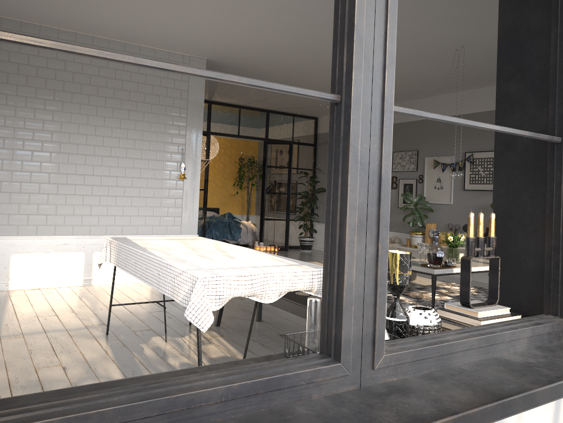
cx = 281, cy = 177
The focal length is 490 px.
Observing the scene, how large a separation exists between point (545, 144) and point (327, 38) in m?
4.25

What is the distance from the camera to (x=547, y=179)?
5.01 feet

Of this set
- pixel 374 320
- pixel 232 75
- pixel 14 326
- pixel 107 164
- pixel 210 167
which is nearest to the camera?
pixel 232 75

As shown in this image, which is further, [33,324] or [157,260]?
[33,324]

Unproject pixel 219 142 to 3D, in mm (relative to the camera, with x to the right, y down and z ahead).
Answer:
(-1624, -939, 12769)

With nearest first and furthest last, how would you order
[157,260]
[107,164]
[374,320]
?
[374,320]
[157,260]
[107,164]

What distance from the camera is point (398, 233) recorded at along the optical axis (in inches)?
349

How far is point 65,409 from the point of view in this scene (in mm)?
723

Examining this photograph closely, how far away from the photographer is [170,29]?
551 cm

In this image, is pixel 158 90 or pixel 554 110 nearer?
pixel 554 110

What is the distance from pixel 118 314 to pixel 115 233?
64.1 inches

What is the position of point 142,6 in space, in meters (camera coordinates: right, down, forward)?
(-1.38, -1.71, 4.85)

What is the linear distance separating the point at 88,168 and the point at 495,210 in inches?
201

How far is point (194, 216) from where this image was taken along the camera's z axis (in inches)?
258

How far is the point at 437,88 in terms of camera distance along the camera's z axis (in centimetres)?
778

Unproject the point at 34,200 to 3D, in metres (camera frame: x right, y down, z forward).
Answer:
(-2.80, 0.25, 5.51)

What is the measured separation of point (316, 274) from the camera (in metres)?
2.70

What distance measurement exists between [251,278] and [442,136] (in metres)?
6.52

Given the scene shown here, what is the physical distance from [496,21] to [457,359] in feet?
14.7

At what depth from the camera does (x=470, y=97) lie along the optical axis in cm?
779

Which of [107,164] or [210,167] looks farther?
[210,167]

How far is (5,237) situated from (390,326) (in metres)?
5.27

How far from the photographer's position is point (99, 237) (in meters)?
5.89
